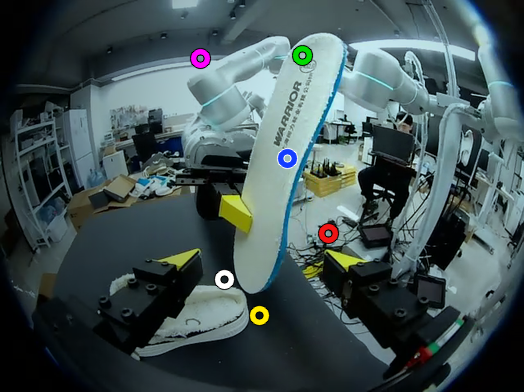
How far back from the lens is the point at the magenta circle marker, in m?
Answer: roughly 3.122 m
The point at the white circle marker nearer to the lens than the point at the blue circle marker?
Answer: no
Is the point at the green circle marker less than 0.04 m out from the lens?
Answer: no
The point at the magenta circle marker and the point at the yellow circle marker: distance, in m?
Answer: roughly 4.800 m
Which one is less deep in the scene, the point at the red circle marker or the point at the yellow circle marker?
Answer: the point at the yellow circle marker
